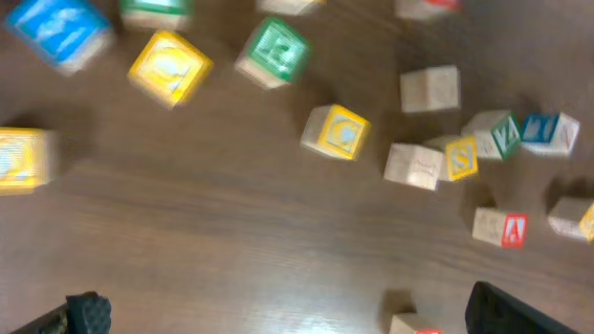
Seen by the camera, which item is not farther right, the cube at x=429, y=85 or the block at x=275, y=56?
a. the block b. the cube
a

If the block at x=275, y=56 tows the cube at x=429, y=85 behind it, which way is the pair heading in the image, left or right?
a. right b. left
b

